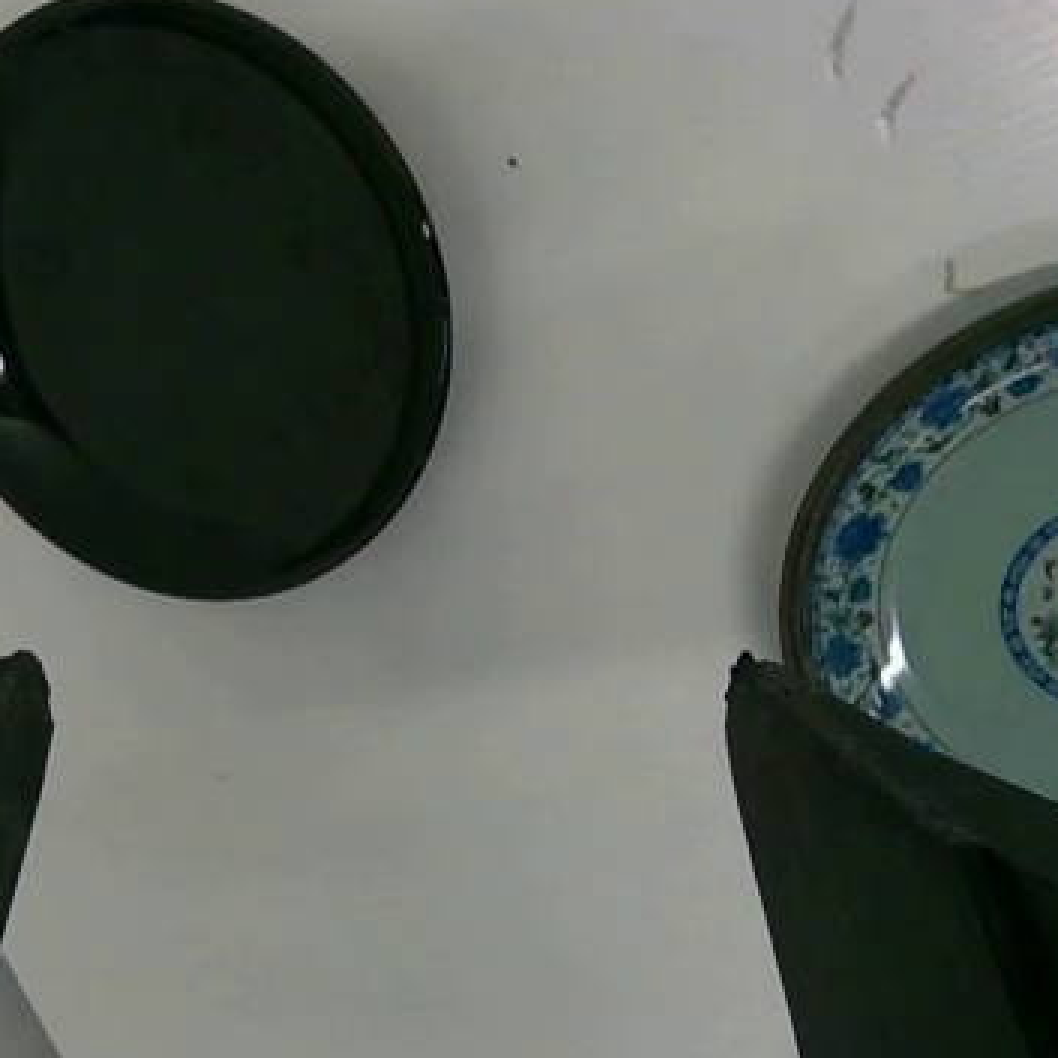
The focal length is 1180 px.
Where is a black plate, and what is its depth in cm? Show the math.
Pixel: (181, 319)
Edges: (36, 12), (316, 572)
Span in the image = sqrt((316 - 36)**2 + (572 - 12)**2) = 626 px
Physical span ~ 14.8 cm
Distance from the camera = focal length * physical span / span in the image = 1180 * 14.8 / 626 = 27.9 cm
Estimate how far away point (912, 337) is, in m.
0.252
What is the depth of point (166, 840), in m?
0.378
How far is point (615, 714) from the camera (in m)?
0.308
